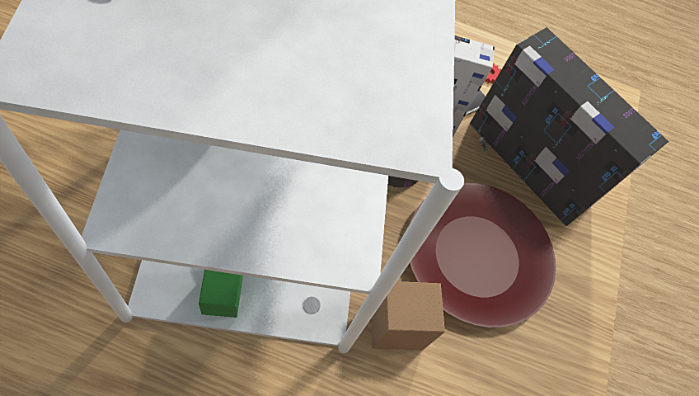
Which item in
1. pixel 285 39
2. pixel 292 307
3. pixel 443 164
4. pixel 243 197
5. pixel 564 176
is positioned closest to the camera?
pixel 443 164

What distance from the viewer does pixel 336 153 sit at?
301 mm

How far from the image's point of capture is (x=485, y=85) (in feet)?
2.91

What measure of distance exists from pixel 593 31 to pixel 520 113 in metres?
1.63

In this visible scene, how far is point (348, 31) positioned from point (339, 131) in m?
0.07

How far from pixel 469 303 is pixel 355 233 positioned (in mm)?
266

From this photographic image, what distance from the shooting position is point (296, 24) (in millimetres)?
339

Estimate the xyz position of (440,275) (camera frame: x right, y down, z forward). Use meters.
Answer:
(0.117, 0.099, 0.717)

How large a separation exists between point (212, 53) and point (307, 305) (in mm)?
409

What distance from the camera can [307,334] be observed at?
0.66 meters

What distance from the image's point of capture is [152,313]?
0.64 metres

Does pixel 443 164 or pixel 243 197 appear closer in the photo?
pixel 443 164

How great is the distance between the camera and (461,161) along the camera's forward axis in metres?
0.81

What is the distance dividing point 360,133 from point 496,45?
0.70 meters

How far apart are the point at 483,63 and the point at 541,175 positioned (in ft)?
0.68

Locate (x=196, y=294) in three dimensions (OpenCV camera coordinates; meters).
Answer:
(-0.179, 0.112, 0.656)

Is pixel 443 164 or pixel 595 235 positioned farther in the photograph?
pixel 595 235

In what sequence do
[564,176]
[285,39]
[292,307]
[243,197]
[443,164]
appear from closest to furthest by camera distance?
[443,164]
[285,39]
[243,197]
[292,307]
[564,176]

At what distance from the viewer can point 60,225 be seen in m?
0.41

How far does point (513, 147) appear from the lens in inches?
31.16

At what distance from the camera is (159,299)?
0.65 m

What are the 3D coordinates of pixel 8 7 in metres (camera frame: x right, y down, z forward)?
(-0.494, -0.275, 0.812)
